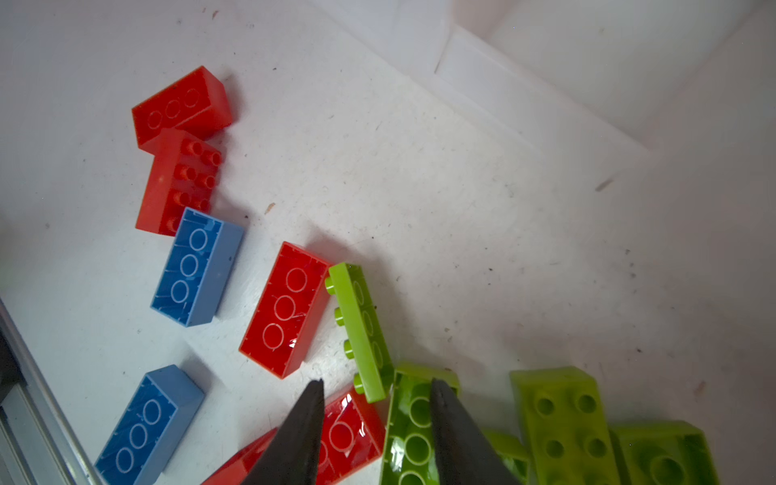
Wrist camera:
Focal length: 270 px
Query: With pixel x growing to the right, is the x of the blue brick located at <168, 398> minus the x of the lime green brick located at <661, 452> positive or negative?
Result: negative
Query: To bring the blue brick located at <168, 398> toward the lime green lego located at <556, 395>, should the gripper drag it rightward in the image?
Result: yes
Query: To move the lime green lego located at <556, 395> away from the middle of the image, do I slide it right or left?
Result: right
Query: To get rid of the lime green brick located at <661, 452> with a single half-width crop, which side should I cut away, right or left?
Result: right
